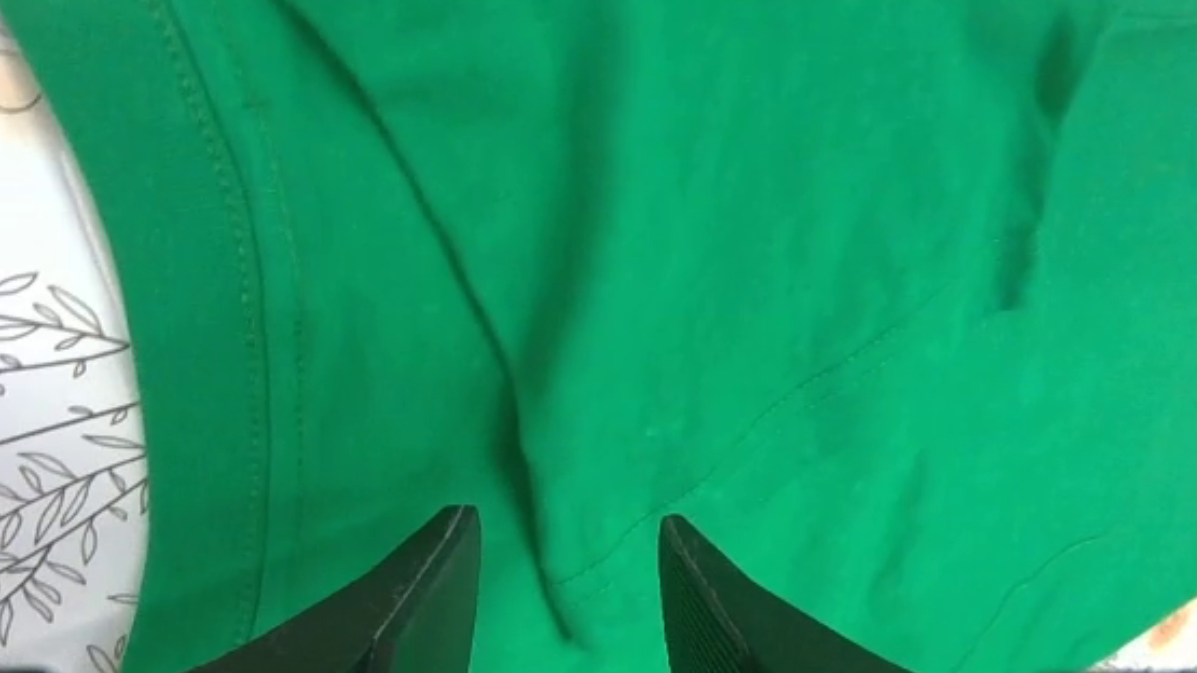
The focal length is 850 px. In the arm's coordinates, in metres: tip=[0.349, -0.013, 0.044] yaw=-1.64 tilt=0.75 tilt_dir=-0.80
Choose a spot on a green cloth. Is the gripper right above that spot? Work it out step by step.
Green cloth: at (829, 229)
Where the gripper would land: (489, 473)
Error right in the image ≈ 0.086 m
Error up in the image ≈ 0.044 m
Image right, in the arm's axes = (cos(yaw), sin(yaw)) = (cos(-1.64), sin(-1.64)) = (-0.069, -0.998)
Image up, in the arm's axes = (-sin(yaw), cos(yaw)) = (0.998, -0.069)
Move = error right × image right + error up × image up = 0.086 × (-0.069, -0.998) + 0.044 × (0.998, -0.069) = (0.038, -0.089) m
Target = tip + move = (0.349, -0.013) + (0.038, -0.089) = (0.387, -0.102) m
Distance to move = √(0.038² + (-0.089)²) = 0.097 m
Lined up (within 0.02 m)? 0.097 ≥ 0.02, so no
